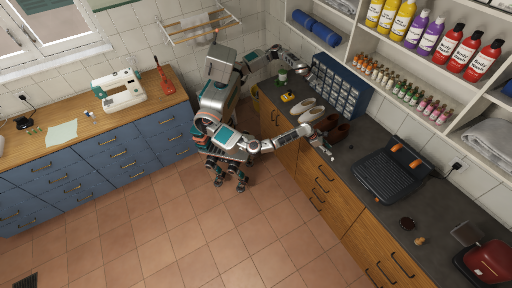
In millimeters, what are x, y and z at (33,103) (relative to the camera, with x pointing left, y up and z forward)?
(2021, 368, 2177)

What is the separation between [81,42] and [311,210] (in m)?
2.602

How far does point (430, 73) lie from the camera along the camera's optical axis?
1355mm

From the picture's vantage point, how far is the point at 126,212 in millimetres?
2482

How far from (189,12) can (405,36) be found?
1.901 metres

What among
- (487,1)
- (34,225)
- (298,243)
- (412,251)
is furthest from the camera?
(34,225)

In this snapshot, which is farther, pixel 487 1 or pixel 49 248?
pixel 49 248

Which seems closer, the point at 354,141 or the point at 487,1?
the point at 487,1

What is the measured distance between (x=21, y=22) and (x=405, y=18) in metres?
2.594

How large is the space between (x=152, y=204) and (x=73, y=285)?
89.4 centimetres

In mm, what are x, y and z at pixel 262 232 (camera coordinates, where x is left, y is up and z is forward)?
(-62, -841, 2278)

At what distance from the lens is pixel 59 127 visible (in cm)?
204.6

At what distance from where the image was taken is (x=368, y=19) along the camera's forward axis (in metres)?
1.285

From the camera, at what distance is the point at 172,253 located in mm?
2210

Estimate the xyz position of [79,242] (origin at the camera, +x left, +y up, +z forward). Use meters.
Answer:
(1.710, -0.954, 2.322)

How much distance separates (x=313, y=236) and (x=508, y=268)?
134.2 cm

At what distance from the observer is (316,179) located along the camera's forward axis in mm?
2001

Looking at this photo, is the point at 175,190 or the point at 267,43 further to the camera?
the point at 267,43

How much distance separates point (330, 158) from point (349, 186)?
23.6 centimetres

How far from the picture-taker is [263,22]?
108.57 inches

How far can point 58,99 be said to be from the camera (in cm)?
225.6

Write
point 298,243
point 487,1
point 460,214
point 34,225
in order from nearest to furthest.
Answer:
1. point 487,1
2. point 460,214
3. point 298,243
4. point 34,225

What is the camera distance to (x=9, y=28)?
71.20 inches
